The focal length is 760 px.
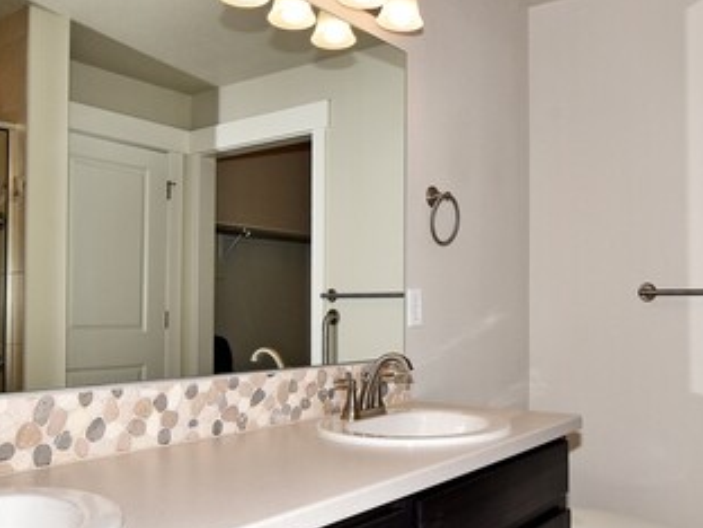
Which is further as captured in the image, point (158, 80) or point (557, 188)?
point (557, 188)

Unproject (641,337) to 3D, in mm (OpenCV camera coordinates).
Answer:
(1089, 276, 2760)

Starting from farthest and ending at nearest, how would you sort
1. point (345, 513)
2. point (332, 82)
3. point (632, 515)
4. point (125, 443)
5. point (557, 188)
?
point (557, 188), point (632, 515), point (332, 82), point (125, 443), point (345, 513)

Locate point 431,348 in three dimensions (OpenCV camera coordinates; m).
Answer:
(0.26, 0.28, 2.42)

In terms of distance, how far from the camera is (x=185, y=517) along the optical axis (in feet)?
3.38

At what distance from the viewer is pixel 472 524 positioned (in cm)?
151

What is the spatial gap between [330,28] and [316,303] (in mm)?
752

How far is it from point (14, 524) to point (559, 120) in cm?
250

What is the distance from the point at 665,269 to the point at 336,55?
145 cm

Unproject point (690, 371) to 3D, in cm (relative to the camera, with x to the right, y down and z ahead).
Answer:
(123, 39, 264)

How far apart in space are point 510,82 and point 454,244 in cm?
79

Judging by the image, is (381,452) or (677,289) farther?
(677,289)

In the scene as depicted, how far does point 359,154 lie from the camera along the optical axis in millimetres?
2211

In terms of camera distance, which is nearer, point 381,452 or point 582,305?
point 381,452

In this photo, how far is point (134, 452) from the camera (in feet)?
4.97

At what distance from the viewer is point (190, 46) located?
180 cm

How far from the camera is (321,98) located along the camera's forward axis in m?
2.12

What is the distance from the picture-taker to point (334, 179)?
215 centimetres

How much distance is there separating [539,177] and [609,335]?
0.69 metres

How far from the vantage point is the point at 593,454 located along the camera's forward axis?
2825 millimetres

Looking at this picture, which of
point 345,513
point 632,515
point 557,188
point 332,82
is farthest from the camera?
point 557,188

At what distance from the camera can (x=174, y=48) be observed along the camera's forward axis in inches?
69.6

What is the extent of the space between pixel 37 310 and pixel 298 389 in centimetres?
73
